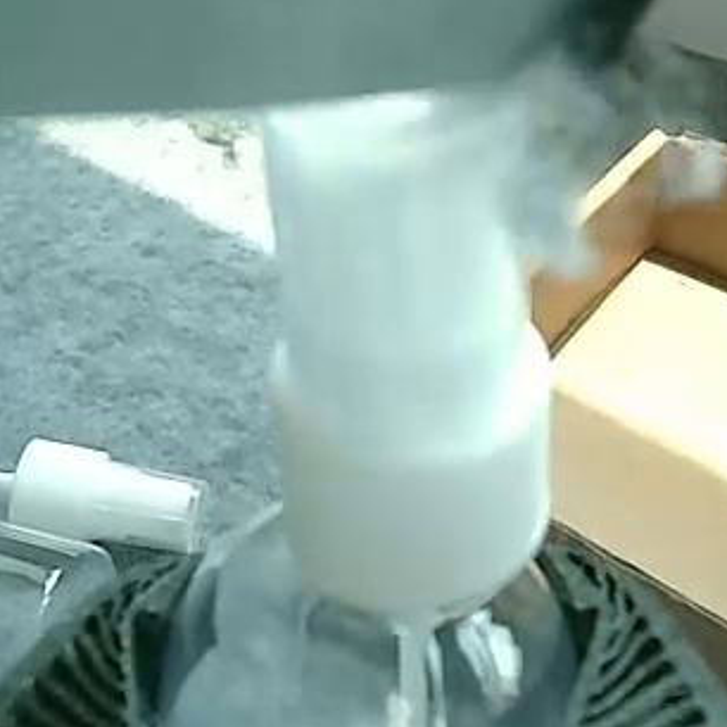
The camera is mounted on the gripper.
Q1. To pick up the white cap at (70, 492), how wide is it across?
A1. 1.8 centimetres

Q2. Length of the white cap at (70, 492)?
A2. 4.2 centimetres

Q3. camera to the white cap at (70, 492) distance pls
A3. 23.9 centimetres

